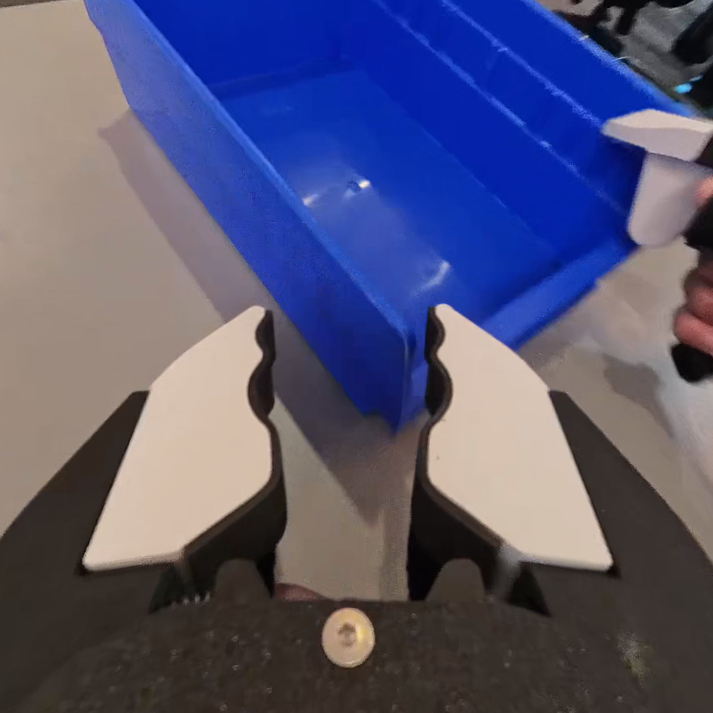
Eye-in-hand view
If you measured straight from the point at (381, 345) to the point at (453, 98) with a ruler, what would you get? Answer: about 0.246 m
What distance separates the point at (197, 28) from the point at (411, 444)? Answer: about 0.296 m
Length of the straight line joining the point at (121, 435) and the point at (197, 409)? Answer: about 0.014 m
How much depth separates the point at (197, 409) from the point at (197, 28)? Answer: about 0.183 m
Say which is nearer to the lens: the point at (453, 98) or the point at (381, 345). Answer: the point at (381, 345)
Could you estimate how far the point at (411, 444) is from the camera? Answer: about 0.216 m
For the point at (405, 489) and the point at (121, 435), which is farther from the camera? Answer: the point at (405, 489)
